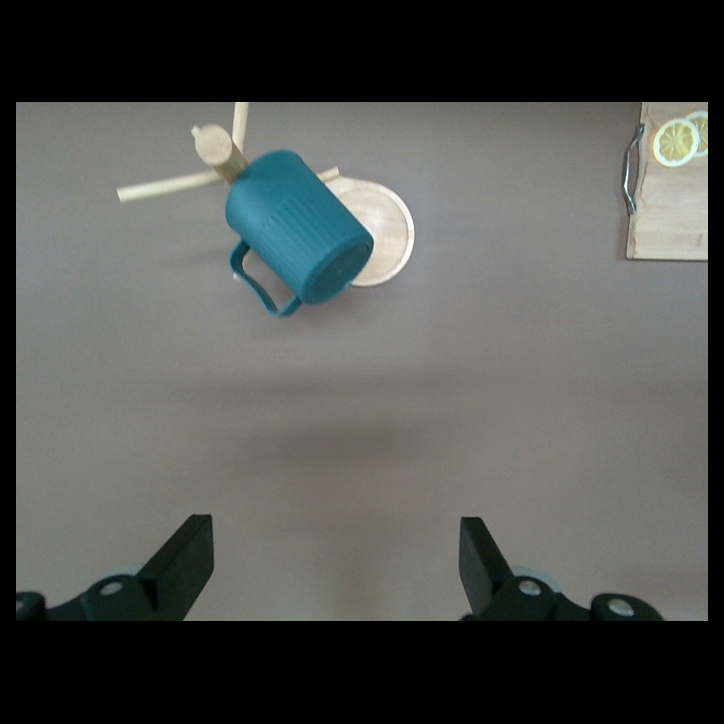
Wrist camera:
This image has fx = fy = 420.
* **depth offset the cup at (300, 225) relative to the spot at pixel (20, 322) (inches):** -9.3
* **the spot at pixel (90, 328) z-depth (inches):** 22.3
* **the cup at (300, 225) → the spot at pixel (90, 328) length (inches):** 16.2
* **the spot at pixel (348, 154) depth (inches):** 21.7
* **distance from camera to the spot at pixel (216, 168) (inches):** 11.5
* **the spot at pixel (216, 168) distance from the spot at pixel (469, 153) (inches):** 15.5
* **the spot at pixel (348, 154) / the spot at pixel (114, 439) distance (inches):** 20.2
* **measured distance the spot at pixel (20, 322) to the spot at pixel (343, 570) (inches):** 22.9
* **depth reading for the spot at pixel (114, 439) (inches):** 23.5
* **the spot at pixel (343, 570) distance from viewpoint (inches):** 25.8
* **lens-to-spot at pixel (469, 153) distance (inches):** 22.1
